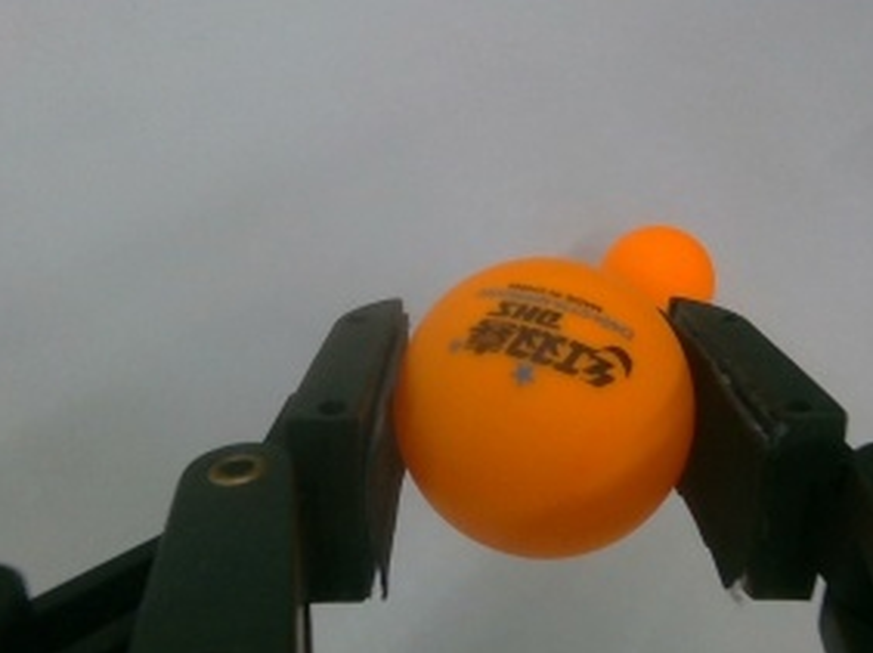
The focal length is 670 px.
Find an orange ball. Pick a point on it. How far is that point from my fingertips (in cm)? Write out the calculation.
Where the fingertips would meet: pixel (532, 351), depth ≈ 11.2 cm
Orange ball: pixel (660, 258), depth ≈ 21.9 cm
Ahead = object depth − fingertip depth = 21.9 − 11.2 = 10.7 cm
Right of the fingertips ≈ 5.2 cm
Down from the fingertips ≈ -2.4 cm
Distance = √(ahead² + right² + down²) = √(10.7² + 5.2² + (-2.4)²) = 12.1 cm
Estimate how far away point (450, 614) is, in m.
0.180
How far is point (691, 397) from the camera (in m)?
0.074
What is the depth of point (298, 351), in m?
0.214
